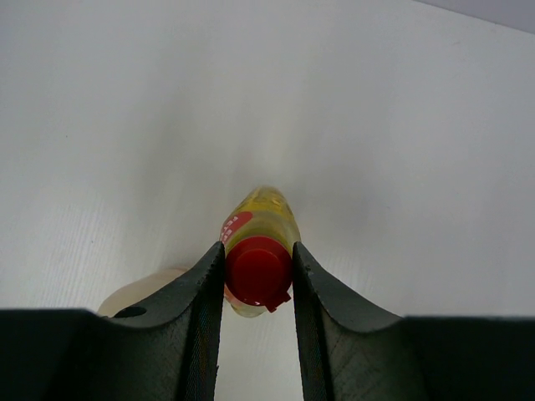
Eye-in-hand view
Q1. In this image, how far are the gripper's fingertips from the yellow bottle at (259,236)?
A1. approx 1cm

